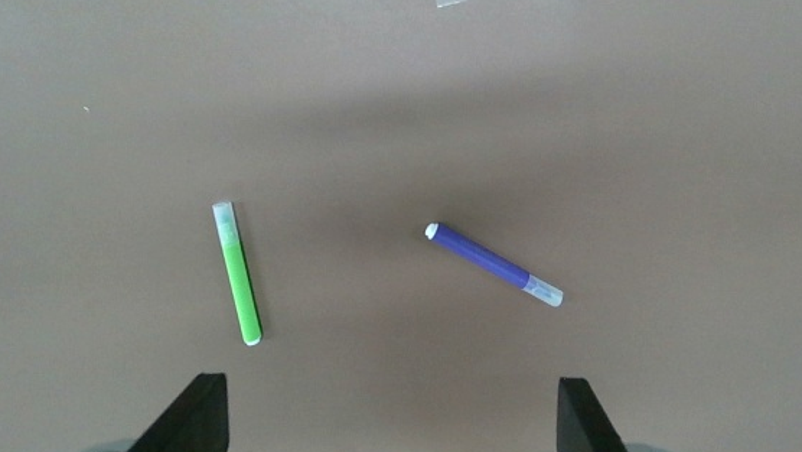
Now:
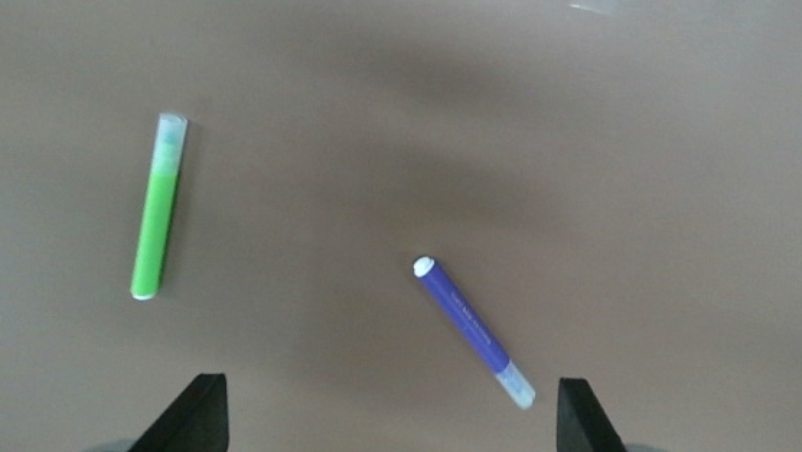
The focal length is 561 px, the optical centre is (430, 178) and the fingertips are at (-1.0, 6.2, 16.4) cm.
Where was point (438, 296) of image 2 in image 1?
[450, 247]
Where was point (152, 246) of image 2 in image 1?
[244, 300]
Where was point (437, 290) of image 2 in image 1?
[448, 243]
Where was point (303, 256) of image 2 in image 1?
[348, 262]
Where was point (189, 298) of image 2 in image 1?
[285, 329]
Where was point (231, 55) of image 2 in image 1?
[240, 145]
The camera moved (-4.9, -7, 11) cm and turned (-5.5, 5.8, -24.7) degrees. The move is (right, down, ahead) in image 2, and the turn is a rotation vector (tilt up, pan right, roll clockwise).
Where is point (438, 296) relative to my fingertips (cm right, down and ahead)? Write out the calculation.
Match in image 1: (450, 247)
Lens distortion: small
With the camera's turn undone = (450, 247) rotated by (5.5, -5.8, 24.7) degrees = (376, 185)
Parallax in y = 185 − 296 = -111 px
Pixels from centre = 185 − 178 = 7 px
Depth = (focal length × move down − pixels from centre × move ahead) ÷ parallax = (561 × (-7) − 7 × 11) ÷ (-111) = (-3927 − 77) ÷ (-111) = -4004 ÷ (-111) = 36.1 cm
Right of the camera = (x − centre x) × depth ÷ focal length = (438 − 430) × 36.1 ÷ 561 = 0.5 cm
Down from the camera = (y − centre y) × depth ÷ focal length = (296 − 178) × 36.1 ÷ 561 = 7.6 cm
Offset = (right, down, depth) − fingertips = (0.5, 7.6, 36.1) − (-1.0, 6.2, 16.4) = (1.5, 1.4, 19.7) cm
Between the fingers? no
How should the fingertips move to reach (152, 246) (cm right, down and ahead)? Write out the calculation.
Match in image 1: (244, 300)
Lens distortion: small
With the camera's turn undone = (244, 300) rotated by (5.5, -5.8, 24.7) degrees = (158, 147)
Parallax in y = 147 − 246 = -99 px
Pixels from centre = 147 − 178 = -31 px
Depth = (focal length × move down − pixels from centre × move ahead) ÷ parallax = (561 × (-7) − (-31) × 11) ÷ (-99) = (-3927 − (-341)) ÷ (-99) = -3586 ÷ (-99) = 36.2 cm
Right of the camera = (x − centre x) × depth ÷ focal length = (152 − 430) × 36.2 ÷ 561 = -17.9 cm
Down from the camera = (y − centre y) × depth ÷ focal length = (246 − 178) × 36.2 ÷ 561 = 4.4 cm
Offset = (right, down, depth) − fingertips = (-17.9, 4.4, 36.2) − (-1.0, 6.2, 16.4) = (-16.9, -1.8, 19.8) cm
Between the fingers? no
